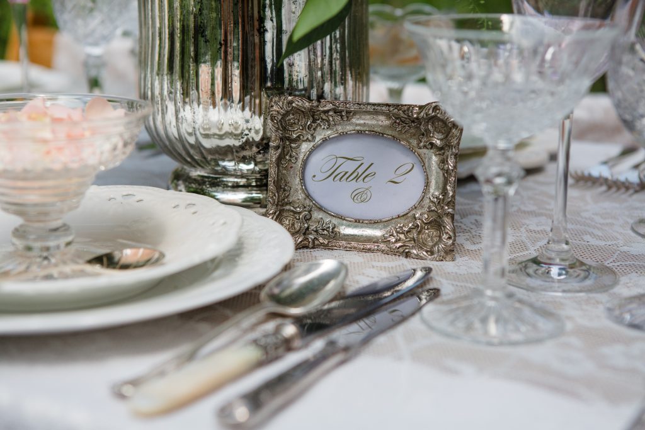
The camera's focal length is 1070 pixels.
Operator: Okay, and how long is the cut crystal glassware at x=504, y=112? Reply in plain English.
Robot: Somewhere around 137 mm.
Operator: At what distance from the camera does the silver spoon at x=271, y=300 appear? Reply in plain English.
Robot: Roughly 450 mm.
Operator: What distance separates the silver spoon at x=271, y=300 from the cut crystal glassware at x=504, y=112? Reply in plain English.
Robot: The distance is about 125 mm.
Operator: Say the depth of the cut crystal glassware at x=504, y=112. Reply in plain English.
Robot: I'd say 447 mm.
